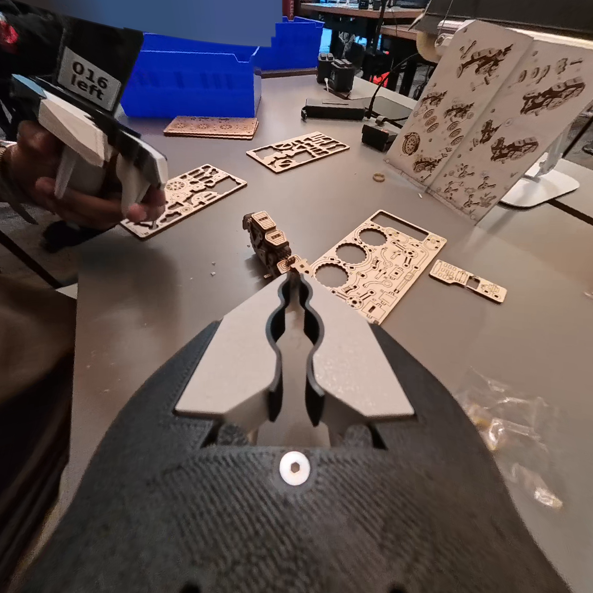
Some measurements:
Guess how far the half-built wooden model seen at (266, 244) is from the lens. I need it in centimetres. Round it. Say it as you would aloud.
twenty-three centimetres
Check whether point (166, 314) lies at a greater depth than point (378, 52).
no
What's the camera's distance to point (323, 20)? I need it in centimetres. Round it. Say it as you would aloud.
two hundred thirty-one centimetres
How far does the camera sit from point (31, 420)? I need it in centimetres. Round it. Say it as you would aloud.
seventeen centimetres
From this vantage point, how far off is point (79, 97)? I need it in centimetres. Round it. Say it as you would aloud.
twenty-three centimetres
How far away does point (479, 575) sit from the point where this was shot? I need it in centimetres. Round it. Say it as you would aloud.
four centimetres
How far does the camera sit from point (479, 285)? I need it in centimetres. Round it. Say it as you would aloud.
twenty-five centimetres
